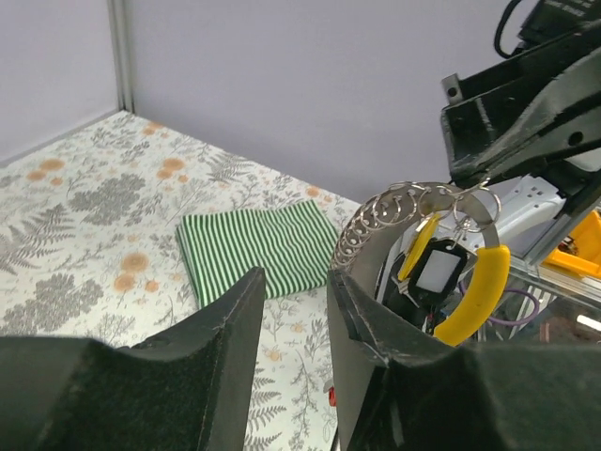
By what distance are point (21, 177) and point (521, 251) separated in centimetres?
100.6

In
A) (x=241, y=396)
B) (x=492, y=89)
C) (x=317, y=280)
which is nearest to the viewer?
(x=241, y=396)

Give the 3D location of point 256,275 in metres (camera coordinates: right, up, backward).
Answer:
(-0.016, -0.016, -0.131)

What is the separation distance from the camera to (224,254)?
0.602m

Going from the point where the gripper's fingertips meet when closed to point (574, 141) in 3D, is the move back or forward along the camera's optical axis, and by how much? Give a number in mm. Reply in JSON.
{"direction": "forward", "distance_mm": 54}

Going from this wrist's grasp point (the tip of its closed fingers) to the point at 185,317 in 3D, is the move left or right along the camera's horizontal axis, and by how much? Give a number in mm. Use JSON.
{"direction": "left", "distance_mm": 162}

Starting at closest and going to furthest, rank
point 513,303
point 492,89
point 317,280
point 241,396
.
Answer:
point 241,396
point 492,89
point 317,280
point 513,303

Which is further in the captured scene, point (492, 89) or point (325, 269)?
point (325, 269)

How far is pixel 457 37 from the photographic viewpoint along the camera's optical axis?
620 millimetres

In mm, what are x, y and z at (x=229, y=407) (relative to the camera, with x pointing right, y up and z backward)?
(-17, -41, -83)

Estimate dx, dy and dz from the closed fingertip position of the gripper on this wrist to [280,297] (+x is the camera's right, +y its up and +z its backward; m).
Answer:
(-0.032, -0.087, -0.429)

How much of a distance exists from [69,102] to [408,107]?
712 mm

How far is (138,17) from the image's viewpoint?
79.4 cm

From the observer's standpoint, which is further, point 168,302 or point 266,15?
point 266,15

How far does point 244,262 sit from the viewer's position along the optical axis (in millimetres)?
602

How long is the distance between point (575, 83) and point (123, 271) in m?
0.566

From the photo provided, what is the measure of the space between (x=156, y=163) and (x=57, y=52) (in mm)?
277

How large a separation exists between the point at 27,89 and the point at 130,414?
856 millimetres

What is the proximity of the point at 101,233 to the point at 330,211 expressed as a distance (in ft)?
1.394

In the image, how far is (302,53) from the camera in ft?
2.369

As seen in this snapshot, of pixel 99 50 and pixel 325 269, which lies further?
pixel 99 50

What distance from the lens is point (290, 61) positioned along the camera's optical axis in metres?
0.739

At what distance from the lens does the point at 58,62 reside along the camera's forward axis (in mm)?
718

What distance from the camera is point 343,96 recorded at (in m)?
0.743

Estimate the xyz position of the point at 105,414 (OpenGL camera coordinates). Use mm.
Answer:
(-21, -20, -38)

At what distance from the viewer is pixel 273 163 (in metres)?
0.891

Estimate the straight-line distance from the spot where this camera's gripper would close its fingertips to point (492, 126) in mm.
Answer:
149
